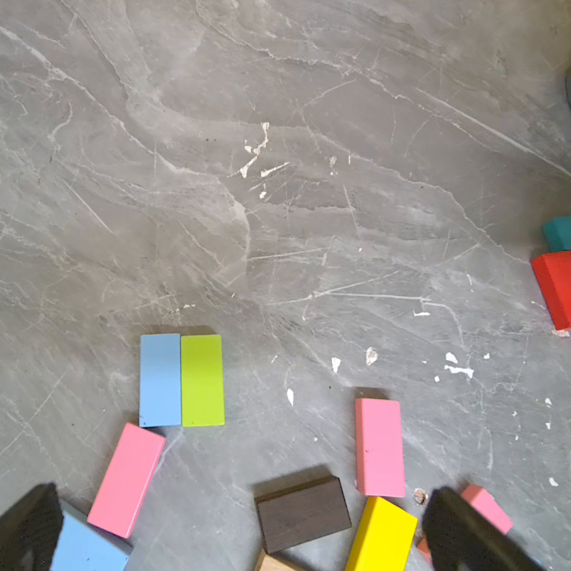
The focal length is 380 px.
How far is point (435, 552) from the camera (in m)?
0.088
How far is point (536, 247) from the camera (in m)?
0.339
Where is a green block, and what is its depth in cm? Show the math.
Pixel: (200, 348)
Opposite edges: (181, 381), (223, 379)
Apparent size = √((223 − 181)² + (381 − 379)²) = 42 px
Real size ≈ 3.0 cm
Depth = focal length × real size ÷ apparent size = 380 × 3.0 ÷ 42 = 27.1 cm
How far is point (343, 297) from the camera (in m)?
0.312
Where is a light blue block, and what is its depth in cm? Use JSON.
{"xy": [92, 553], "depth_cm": 23.4}
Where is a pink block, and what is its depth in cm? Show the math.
Pixel: (118, 502)
Opposite edges: (106, 472), (147, 489)
Apparent size = √((147 − 106)² + (489 − 472)²) = 44 px
Real size ≈ 2.9 cm
Depth = focal length × real size ÷ apparent size = 380 × 2.9 ÷ 44 = 25.0 cm
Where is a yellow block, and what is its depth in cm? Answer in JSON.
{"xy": [372, 569], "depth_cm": 24.4}
